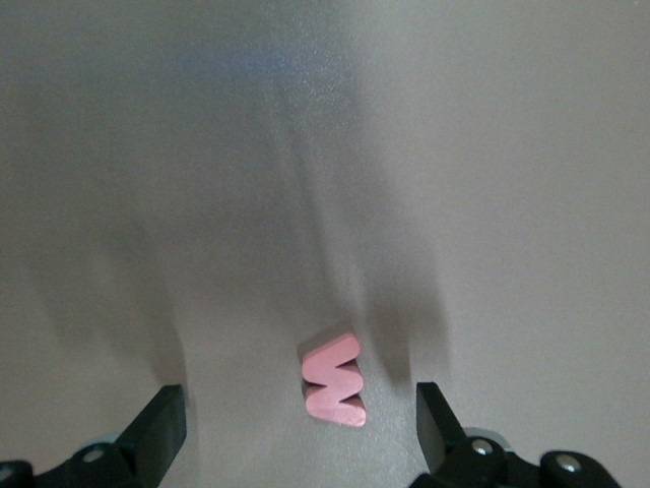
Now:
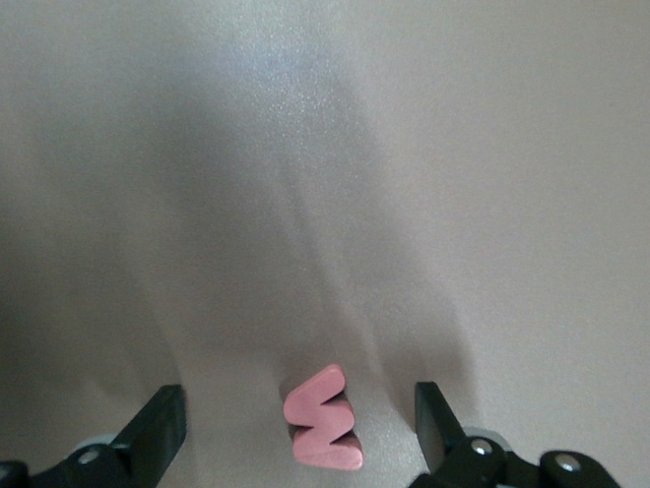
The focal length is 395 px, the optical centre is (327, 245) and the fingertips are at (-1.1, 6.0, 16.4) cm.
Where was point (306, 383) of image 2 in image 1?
[323, 347]
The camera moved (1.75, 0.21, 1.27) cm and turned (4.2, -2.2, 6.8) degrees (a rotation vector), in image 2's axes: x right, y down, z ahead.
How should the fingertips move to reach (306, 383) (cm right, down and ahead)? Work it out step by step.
Match in image 1: (323, 347)
Lens distortion: small
Corrected for the turn = (323, 347) rotated by (-4.2, 2.2, -6.8) degrees = (352, 377)
Shift in x = 352 - 306 = 46 px
Pixels from centre = 352 - 327 = 25 px
Depth = (focal length × move right - pixels from centre × move ahead) / shift = (395 × 1.75 - 25 × 1.27) / 46 = (691.25 - 31.75) / 46 = 659.5 / 46 = 14.3 cm
Right of the camera = (x - centre x) × depth / focal length = (306 - 327) × 14.3 / 395 = -0.8 cm
Down from the camera = (y - centre y) × depth / focal length = (383 - 245) × 14.3 / 395 = 5.0 cm
From the fingertips = (right, down, depth) - fingertips = (-0.8, 5.0, 14.3) - (-1.1, 6.0, 16.4) = (0.3, -1.0, -2.1) cm
Between the fingers? maybe
